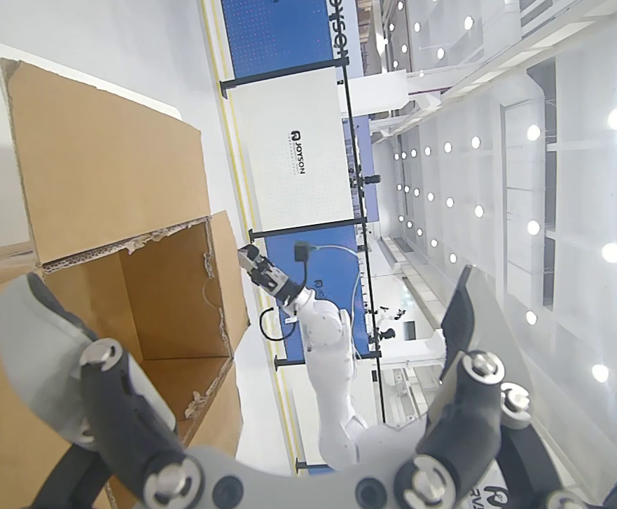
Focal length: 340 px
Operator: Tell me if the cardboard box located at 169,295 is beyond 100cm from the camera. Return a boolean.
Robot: false
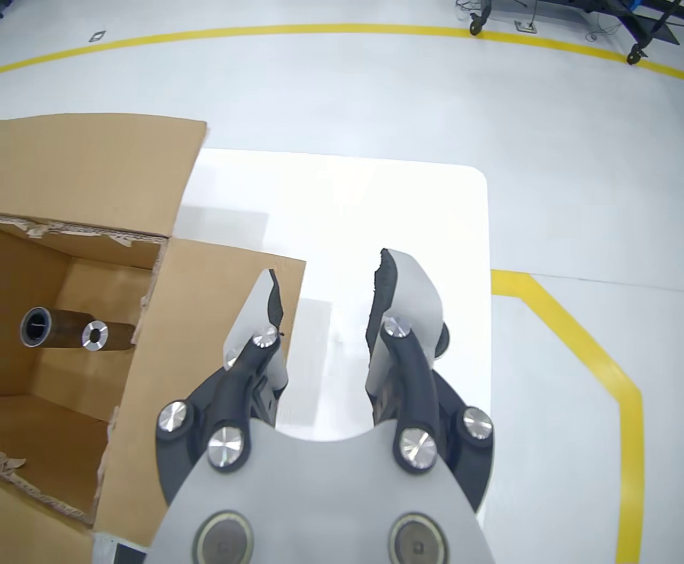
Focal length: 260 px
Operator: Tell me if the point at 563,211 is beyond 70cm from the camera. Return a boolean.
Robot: true
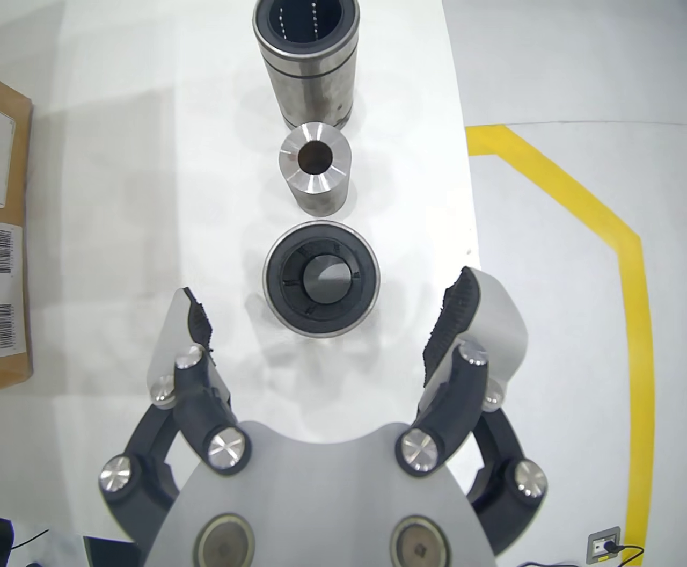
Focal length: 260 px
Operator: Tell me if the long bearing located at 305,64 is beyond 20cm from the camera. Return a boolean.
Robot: false
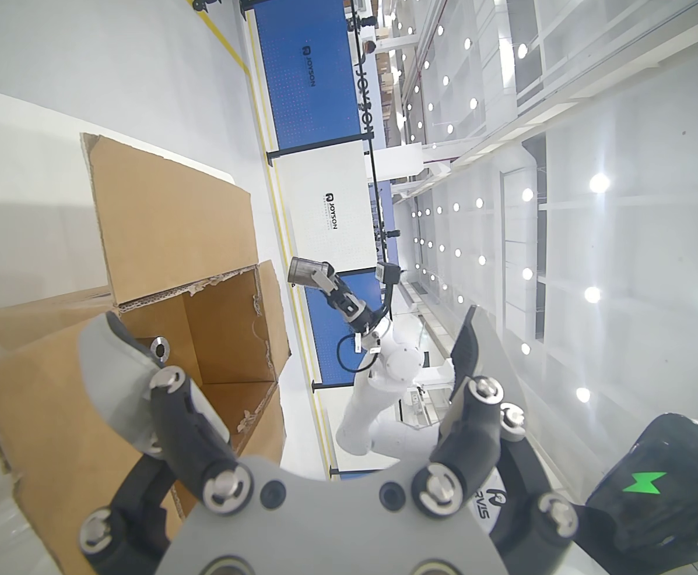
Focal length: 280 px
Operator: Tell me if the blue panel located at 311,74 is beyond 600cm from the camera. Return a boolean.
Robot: false
